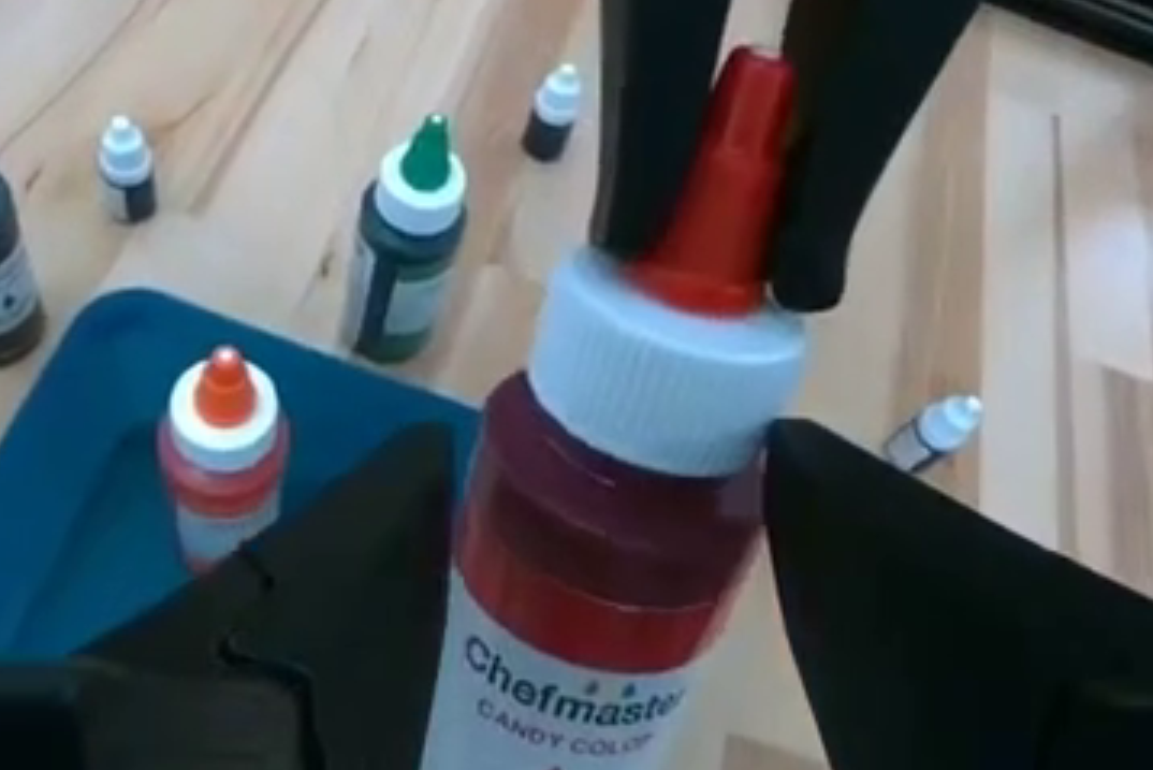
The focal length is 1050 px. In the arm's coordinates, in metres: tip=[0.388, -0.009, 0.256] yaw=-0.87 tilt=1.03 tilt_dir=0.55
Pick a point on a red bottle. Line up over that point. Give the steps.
Red bottle: at (594, 587)
Going straight down, the gripper lands at: (618, 472)
Offset right in the image ≈ -0.003 m
Offset up in the image ≈ -0.012 m
Image right, in the arm's axes = (cos(yaw), sin(yaw)) = (cos(-0.87), sin(-0.87)) = (0.645, -0.764)
Image up, in the arm's axes = (-sin(yaw), cos(yaw)) = (0.764, 0.645)
Move = offset right × image right + offset up × image up = -0.003 × (0.645, -0.764) + (-0.012) × (0.764, 0.645) = (-0.011, -0.005) m
New position = tip + move = (0.388, -0.009) + (-0.011, -0.005) = (0.377, -0.014) m
Distance to move = √((-0.011)² + (-0.005)²) = 0.012 m
Lined up before the move (within 0.02 m)? 0.012 < 0.02, so yes
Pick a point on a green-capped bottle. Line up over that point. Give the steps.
Green-capped bottle: at (404, 240)
Going straight down, the gripper lands at: (618, 472)
Offset right in the image ≈ -0.008 m
Offset up in the image ≈ 0.165 m
Image right, in the arm's axes = (cos(yaw), sin(yaw)) = (cos(-0.87), sin(-0.87)) = (0.645, -0.764)
Image up, in the arm's axes = (-sin(yaw), cos(yaw)) = (0.764, 0.645)
Move = offset right × image right + offset up × image up = -0.008 × (0.645, -0.764) + 0.165 × (0.764, 0.645) = (0.121, 0.113) m
New position = tip + move = (0.388, -0.009) + (0.121, 0.113) = (0.509, 0.104) m
Distance to move = √(0.121² + 0.113²) = 0.166 m
Lined up before the move (within 0.02 m)? 0.166 ≥ 0.02, so no
